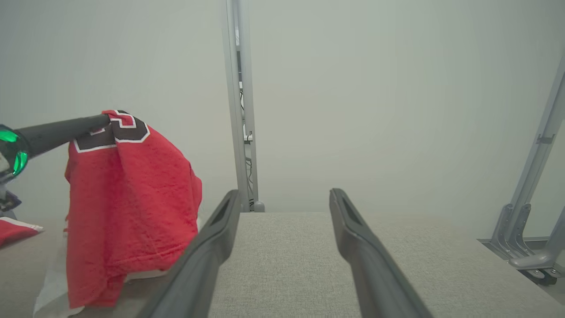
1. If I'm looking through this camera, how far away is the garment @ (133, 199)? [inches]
8.8 in
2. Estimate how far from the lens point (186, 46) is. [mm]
632 mm
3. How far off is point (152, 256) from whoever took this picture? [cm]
22.4 cm
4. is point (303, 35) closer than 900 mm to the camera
yep
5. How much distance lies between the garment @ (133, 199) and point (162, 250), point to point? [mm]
61 mm
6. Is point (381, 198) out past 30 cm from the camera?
yep
